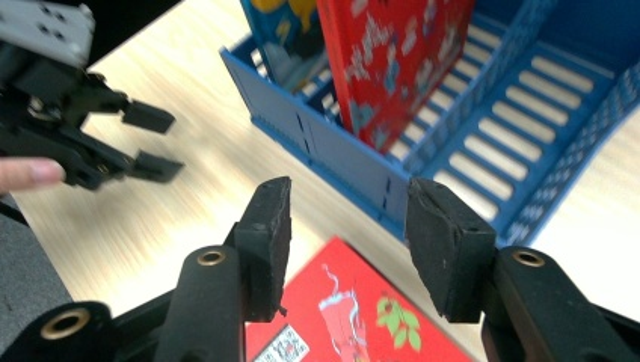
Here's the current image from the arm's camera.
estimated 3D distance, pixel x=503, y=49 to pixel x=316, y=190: 19 centimeters
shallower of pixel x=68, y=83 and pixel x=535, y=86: pixel x=68, y=83
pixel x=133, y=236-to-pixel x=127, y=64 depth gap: 9 centimeters
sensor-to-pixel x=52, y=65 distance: 19 centimeters
